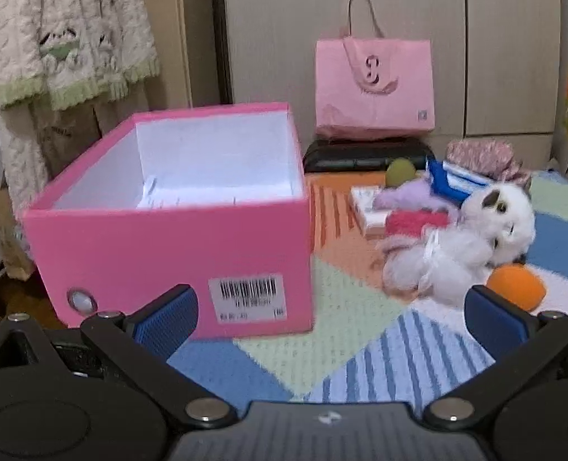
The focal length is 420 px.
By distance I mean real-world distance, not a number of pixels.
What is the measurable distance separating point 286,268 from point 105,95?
993 millimetres

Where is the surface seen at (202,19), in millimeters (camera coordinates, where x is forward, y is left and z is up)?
(1271, 292, 709)

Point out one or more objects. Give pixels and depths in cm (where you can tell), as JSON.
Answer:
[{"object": "open pink box", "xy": [188, 232], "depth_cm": 25.4}, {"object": "green ball", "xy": [402, 171]}, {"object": "patchwork table cover", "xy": [367, 349], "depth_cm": 28.0}, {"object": "white plush animal", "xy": [501, 218], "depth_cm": 31.8}, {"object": "white mesh puff", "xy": [434, 266]}, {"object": "cardigan", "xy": [66, 32], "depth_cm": 83.2}]

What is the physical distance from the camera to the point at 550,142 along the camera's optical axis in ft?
3.875

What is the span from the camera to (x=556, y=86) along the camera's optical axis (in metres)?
1.086

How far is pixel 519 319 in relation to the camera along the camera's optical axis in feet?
0.321

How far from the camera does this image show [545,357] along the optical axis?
2.69 inches

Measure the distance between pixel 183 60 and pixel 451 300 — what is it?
1191 millimetres

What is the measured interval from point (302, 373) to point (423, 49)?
99.6 centimetres

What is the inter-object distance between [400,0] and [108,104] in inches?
36.62

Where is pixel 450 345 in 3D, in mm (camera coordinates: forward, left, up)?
(272, -116, -84)

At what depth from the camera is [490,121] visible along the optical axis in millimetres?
1161

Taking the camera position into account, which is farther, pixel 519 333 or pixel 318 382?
pixel 318 382

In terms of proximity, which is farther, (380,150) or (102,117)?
(102,117)

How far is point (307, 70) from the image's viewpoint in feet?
3.683

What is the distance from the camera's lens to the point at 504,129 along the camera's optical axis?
117.2 cm

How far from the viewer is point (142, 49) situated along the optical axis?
3.547ft

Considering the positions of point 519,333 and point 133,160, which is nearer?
point 519,333
